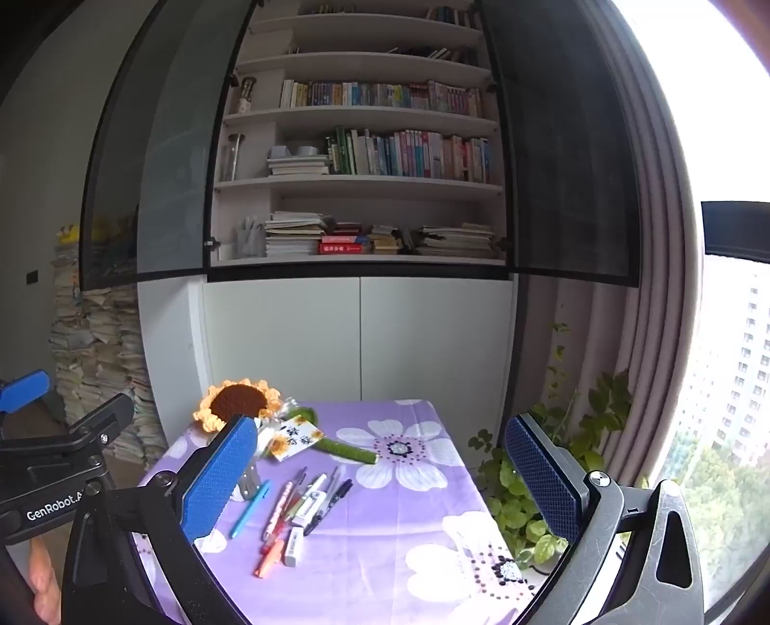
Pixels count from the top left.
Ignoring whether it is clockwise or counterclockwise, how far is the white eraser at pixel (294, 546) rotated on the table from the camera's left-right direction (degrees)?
89 degrees
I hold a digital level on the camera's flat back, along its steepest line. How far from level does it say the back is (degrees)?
81 degrees
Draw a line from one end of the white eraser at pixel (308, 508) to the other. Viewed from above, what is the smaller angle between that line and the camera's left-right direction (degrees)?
72 degrees
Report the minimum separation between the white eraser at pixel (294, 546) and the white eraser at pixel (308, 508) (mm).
11 mm
